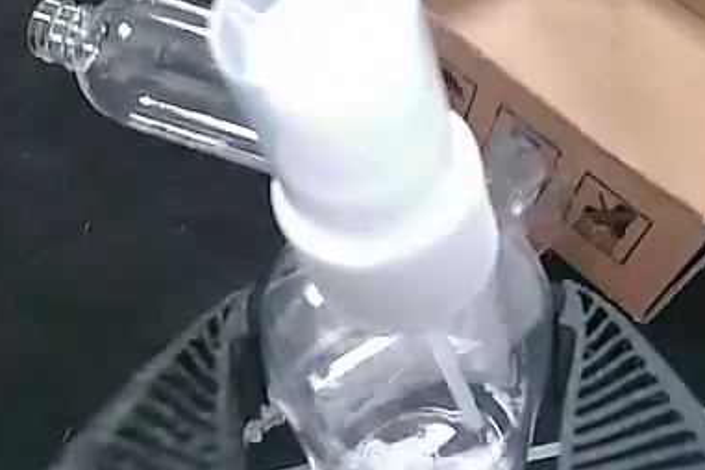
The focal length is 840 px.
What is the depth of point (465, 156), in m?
0.099
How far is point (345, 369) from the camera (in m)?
0.110
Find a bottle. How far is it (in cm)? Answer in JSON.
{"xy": [134, 50], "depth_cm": 23.1}
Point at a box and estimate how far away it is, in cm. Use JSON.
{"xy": [678, 84], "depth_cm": 32.3}
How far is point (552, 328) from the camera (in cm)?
12.0
